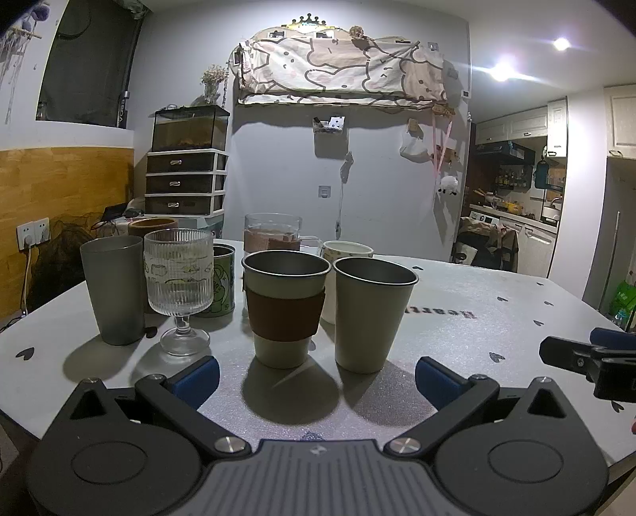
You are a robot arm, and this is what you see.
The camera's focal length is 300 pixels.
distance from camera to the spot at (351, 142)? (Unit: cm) The spot at (351, 142) sits about 123.6 centimetres away.
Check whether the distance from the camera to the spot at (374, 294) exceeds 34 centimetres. Nope.
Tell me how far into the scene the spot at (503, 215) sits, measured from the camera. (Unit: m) Depth: 2.444 metres.
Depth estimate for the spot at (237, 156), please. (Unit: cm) I'd estimate 127.6 centimetres.
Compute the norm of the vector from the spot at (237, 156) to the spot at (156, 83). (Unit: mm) I get 680 millimetres.
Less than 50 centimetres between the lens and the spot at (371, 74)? Nope.
